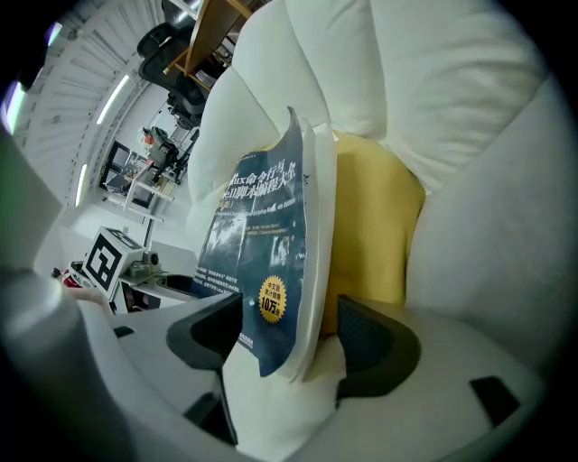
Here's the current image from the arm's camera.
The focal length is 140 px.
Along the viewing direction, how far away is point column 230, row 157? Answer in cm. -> 29.1
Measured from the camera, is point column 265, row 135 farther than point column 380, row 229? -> yes
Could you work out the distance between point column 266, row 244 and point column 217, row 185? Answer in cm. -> 28.6
